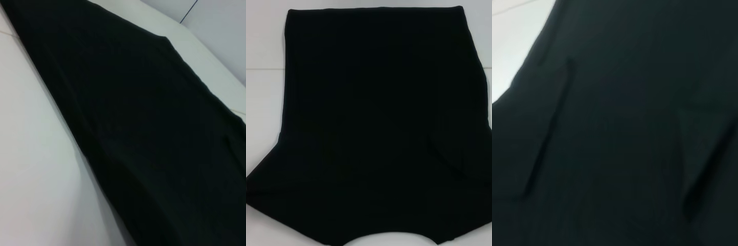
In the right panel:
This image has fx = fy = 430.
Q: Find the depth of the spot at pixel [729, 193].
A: 27 centimeters
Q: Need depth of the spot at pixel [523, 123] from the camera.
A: 50 centimeters
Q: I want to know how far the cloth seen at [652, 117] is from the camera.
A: 36 centimeters
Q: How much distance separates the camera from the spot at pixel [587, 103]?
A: 44 centimeters
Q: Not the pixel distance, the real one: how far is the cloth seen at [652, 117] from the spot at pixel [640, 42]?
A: 11 centimeters
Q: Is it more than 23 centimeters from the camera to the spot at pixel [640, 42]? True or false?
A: True
